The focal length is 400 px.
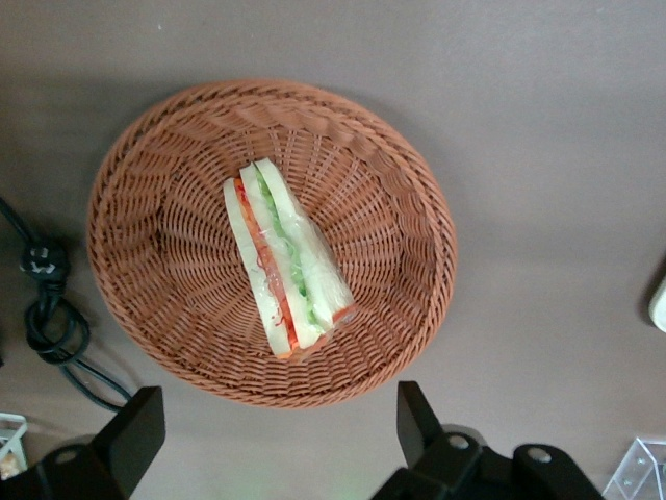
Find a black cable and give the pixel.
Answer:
(47,324)

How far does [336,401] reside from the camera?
38.0cm

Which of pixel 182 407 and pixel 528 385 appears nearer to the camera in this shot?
pixel 528 385

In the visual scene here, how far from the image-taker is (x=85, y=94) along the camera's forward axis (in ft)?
1.039

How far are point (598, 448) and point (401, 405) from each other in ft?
1.600

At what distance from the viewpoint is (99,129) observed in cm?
32.9

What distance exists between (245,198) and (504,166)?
212 mm

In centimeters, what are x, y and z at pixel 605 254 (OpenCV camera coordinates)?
(24.7, 0.0, 36.7)

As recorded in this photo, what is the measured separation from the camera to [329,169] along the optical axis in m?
0.325

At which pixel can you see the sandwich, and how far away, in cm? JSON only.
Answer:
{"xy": [283, 261], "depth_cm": 27.4}

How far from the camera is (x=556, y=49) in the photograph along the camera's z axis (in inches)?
11.53

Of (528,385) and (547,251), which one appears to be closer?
(547,251)

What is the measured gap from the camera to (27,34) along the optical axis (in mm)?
299

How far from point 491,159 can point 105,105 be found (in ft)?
1.033

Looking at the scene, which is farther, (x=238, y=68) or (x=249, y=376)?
(x=249, y=376)

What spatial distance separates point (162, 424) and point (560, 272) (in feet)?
1.187

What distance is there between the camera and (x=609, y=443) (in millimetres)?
481

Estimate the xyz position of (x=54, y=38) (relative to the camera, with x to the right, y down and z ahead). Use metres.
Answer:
(-0.209, -0.162, 0.300)

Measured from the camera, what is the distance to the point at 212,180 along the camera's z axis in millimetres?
333
